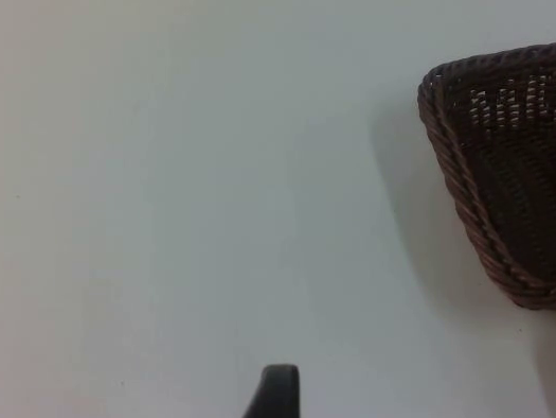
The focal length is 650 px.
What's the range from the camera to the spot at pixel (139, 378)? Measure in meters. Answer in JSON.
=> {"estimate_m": 0.410}
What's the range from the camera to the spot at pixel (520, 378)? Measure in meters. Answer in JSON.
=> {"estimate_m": 0.404}
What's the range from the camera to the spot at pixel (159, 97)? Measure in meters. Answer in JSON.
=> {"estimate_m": 0.543}
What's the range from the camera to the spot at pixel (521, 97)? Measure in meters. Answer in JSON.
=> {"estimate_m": 0.476}
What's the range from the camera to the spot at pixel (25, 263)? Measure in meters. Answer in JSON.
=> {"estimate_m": 0.458}
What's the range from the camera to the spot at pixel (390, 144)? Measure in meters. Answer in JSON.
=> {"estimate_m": 0.509}
